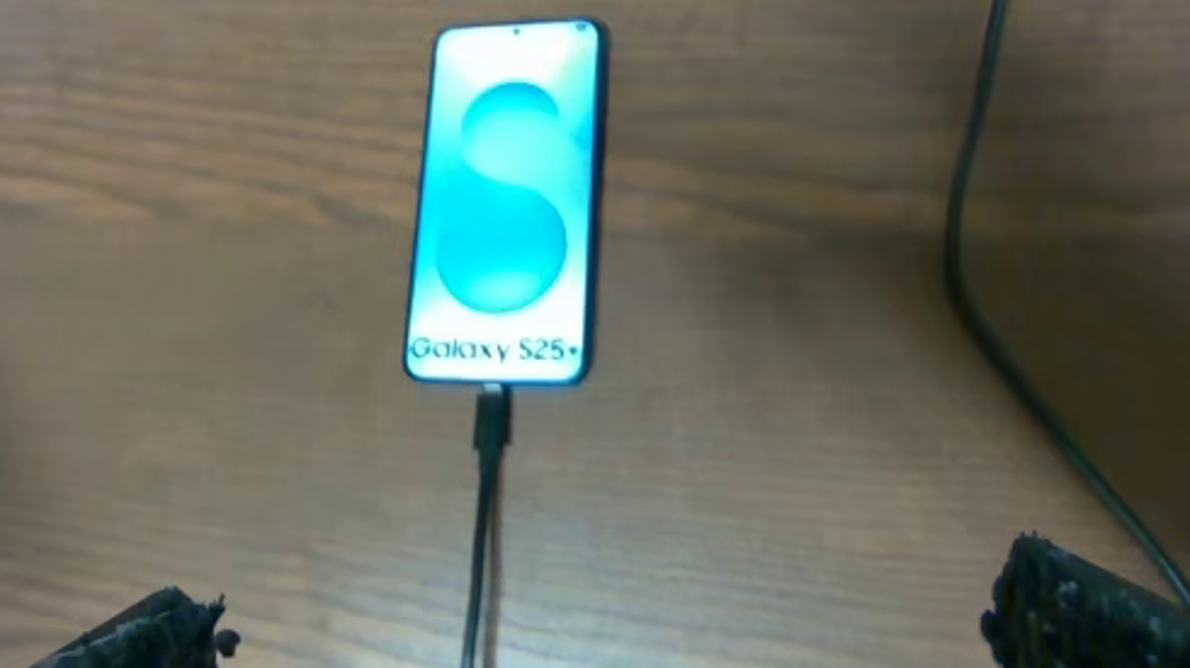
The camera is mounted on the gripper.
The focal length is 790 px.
- Am I right that the phone is wider than 4 cm?
[A] No [B] Yes
- [B] Yes
- What's the depth to the phone?
[A] 18.4 cm [B] 31.7 cm [C] 54.4 cm
- [B] 31.7 cm
